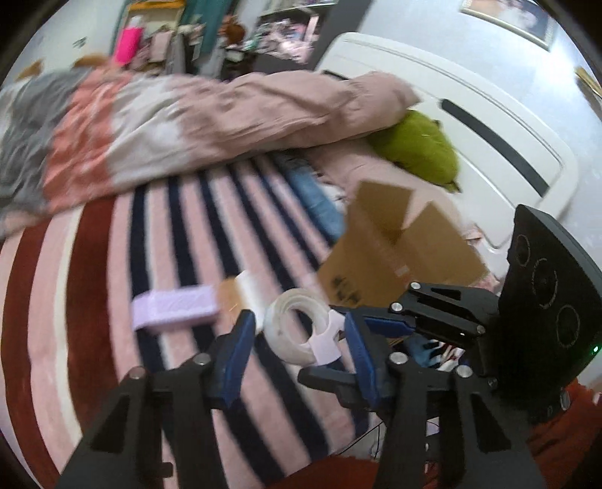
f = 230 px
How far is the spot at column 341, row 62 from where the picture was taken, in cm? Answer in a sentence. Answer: The estimated depth of the spot at column 341, row 62 from the camera is 97.5 centimeters.
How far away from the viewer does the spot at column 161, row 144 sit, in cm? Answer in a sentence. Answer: From where the picture was taken, the spot at column 161, row 144 is about 34.5 centimeters away.
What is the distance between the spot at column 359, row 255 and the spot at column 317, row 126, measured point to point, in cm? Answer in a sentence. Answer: As the crow flies, the spot at column 359, row 255 to the spot at column 317, row 126 is 42.7 centimeters.
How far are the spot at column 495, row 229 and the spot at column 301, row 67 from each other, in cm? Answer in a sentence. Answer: A string stretched from the spot at column 495, row 229 to the spot at column 301, row 67 would measure 137.3 centimeters.
